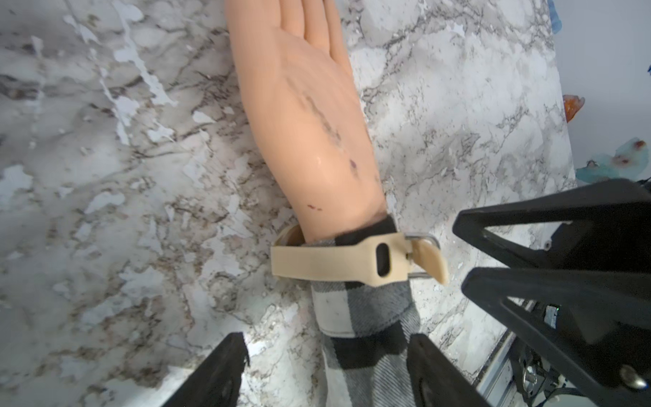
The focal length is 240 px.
From the lens, the sleeve at (368, 310) is about 0.107 meters away.
From the lens, the spot at pixel (222, 163) is about 0.125 meters away.
From the lens, the spot at pixel (416, 298) is about 0.199 meters away.
From the lens, the spot at pixel (360, 203) is about 0.109 meters away.
From the lens, the spot at pixel (151, 316) is about 0.107 meters away.
From the lens, the spot at pixel (196, 9) is about 0.121 meters away.
The Euclidean distance from the spot at pixel (196, 9) to the spot at pixel (222, 163) measures 0.072 meters.
Comparing how far the spot at pixel (56, 223) and the spot at pixel (489, 190) are from the camera, the nearer is the spot at pixel (56, 223).
